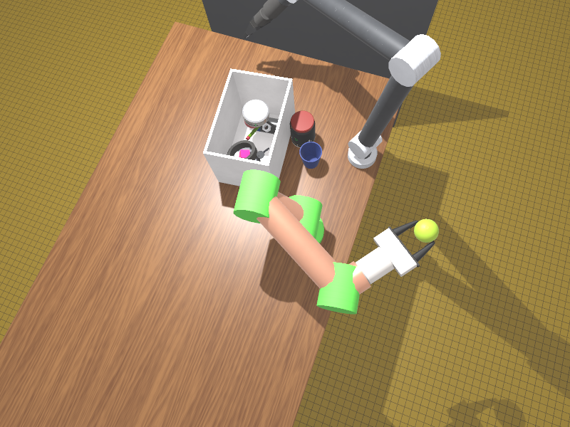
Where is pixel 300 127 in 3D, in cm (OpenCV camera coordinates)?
(4.9, -27.9, 138.5)

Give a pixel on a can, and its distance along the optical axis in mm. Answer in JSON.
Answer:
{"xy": [256, 113], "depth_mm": 1361}

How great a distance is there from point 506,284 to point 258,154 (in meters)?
1.342

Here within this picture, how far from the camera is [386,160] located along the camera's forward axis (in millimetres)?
2191

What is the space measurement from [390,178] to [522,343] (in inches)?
37.24

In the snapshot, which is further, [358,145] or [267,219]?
[358,145]

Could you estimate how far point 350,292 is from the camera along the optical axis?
42.99 inches

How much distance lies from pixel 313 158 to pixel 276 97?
0.787ft

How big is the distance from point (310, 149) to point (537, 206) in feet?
4.265

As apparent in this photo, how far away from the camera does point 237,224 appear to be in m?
1.418

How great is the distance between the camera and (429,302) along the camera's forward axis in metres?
1.956

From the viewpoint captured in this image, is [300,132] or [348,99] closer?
[300,132]

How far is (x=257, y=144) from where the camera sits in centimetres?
150.2

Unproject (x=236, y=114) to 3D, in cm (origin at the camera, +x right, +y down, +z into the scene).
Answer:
(-16.8, -34.2, 148.0)

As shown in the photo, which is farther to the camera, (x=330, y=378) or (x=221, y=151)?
(x=330, y=378)

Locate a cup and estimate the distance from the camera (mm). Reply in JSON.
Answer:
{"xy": [311, 154], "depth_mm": 1473}

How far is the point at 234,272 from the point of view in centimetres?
136.7

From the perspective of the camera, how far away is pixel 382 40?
0.946 m

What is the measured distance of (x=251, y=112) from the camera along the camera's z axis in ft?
4.469

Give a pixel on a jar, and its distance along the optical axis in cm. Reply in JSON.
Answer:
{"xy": [302, 128], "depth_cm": 138.3}
